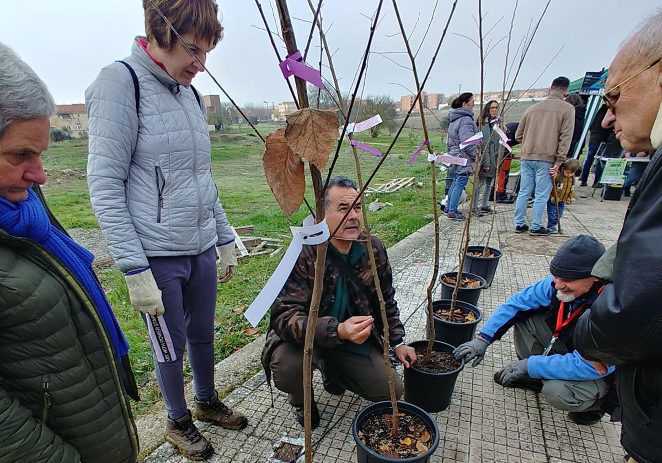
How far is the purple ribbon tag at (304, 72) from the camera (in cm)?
76.3
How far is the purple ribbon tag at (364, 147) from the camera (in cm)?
159.3
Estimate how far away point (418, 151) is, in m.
1.95
